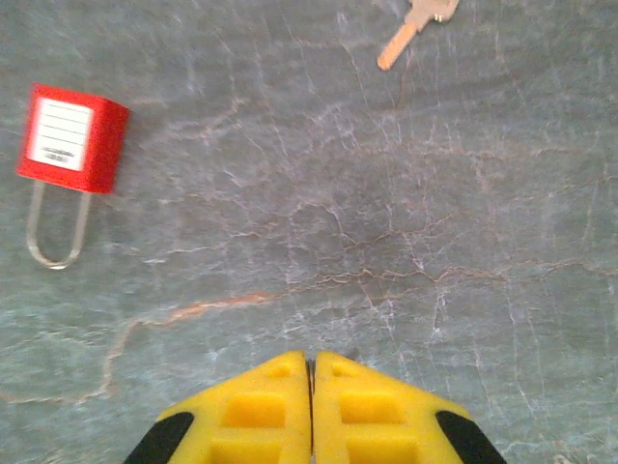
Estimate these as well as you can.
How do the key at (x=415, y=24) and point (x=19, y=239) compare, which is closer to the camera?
the key at (x=415, y=24)
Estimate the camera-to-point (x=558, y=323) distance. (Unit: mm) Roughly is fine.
169mm
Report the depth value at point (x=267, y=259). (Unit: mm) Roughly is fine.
186mm
